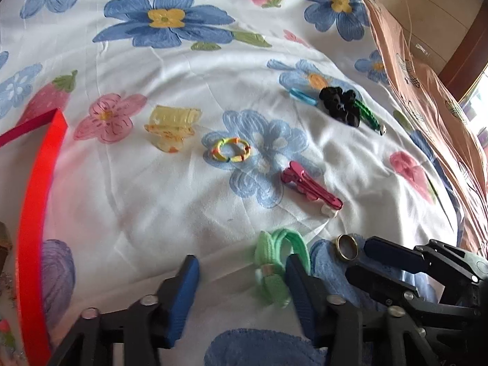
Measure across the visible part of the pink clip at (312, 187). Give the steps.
Actual span ≈ 5.9 cm
Endpoints: (284, 168), (342, 207)
Apparent span = √((342 − 284)² + (207 − 168)²) = 70 px
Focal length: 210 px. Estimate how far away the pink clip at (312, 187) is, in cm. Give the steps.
Distance from the camera = focal length × actual span / apparent span = 210 × 5.9 / 70 = 17.7 cm
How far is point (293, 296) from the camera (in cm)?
9.8
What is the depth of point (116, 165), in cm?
15.0
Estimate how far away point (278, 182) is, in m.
0.178
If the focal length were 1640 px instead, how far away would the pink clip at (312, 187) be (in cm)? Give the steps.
Distance from the camera = focal length × actual span / apparent span = 1640 × 5.9 / 70 = 138.2 cm
